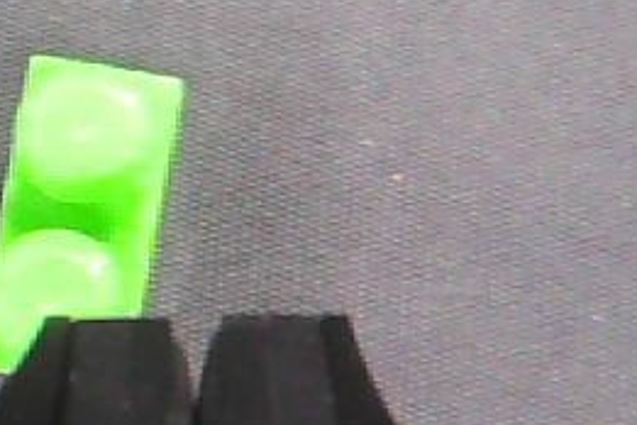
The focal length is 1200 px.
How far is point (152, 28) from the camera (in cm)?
28.1
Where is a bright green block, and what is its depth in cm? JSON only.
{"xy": [96, 125], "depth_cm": 23.5}
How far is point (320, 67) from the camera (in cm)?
27.8
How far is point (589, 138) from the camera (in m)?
0.272
